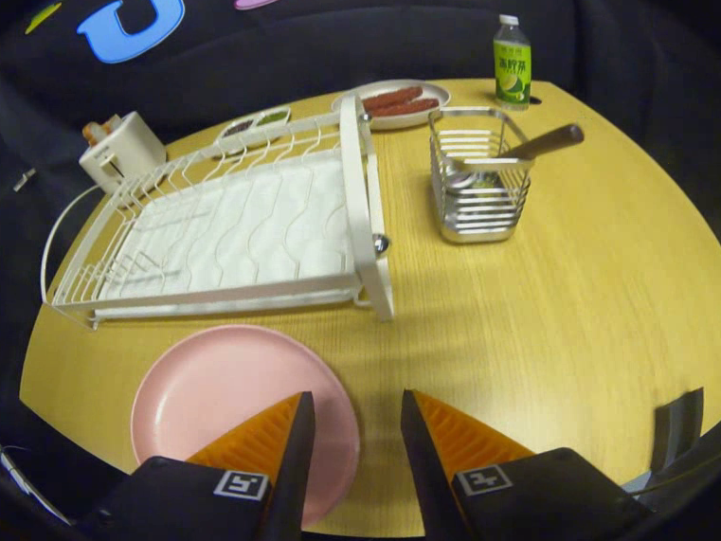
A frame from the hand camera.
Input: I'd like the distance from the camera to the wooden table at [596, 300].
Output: I'd estimate 205 mm.
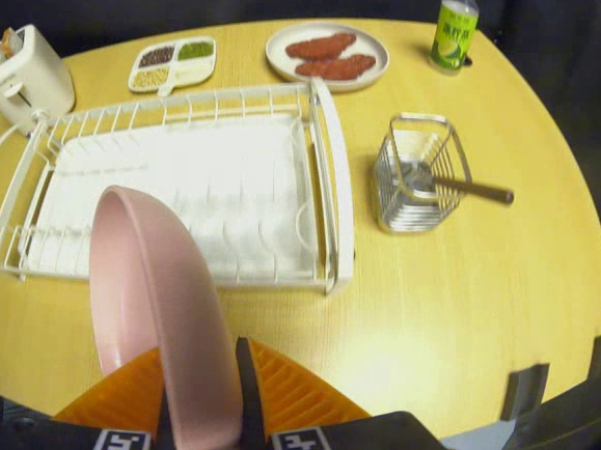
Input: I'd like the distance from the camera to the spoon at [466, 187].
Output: I'd estimate 281 mm.
